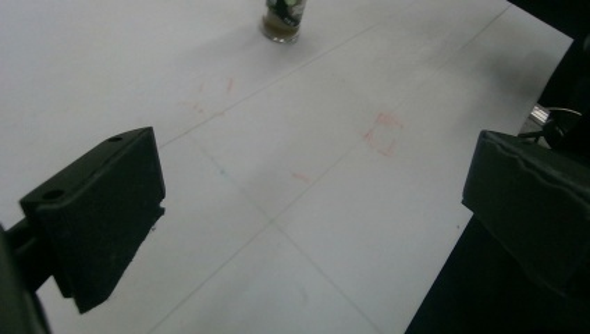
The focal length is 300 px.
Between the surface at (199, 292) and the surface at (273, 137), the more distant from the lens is the surface at (273, 137).
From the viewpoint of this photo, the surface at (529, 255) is 2.7 in away.
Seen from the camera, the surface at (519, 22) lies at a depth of 18.4 in.
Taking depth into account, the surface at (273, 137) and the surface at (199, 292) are 4.9 in apart.
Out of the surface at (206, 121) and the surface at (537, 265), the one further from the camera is the surface at (206, 121).
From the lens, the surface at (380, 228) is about 8.7 in away.
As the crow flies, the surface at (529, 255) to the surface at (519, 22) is 21.9 in.
